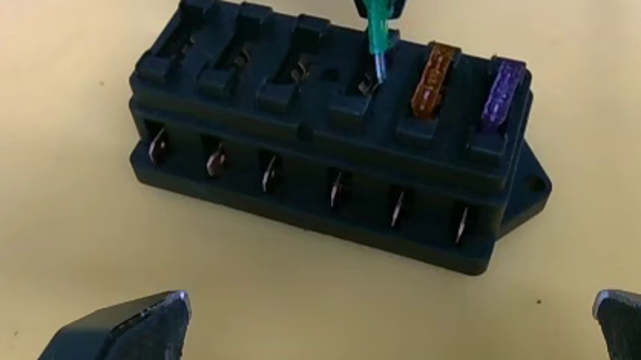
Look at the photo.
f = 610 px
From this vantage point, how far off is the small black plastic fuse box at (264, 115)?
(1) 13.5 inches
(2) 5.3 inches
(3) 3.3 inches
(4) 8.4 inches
(2) 5.3 inches
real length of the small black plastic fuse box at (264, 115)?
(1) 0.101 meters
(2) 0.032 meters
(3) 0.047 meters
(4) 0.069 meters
(1) 0.101 meters
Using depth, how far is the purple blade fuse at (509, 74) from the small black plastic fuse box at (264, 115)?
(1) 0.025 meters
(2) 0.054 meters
(2) 0.054 meters
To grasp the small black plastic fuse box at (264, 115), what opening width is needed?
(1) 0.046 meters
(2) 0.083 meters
(1) 0.046 meters
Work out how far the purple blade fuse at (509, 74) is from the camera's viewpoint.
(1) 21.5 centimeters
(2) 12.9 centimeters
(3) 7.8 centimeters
(2) 12.9 centimeters
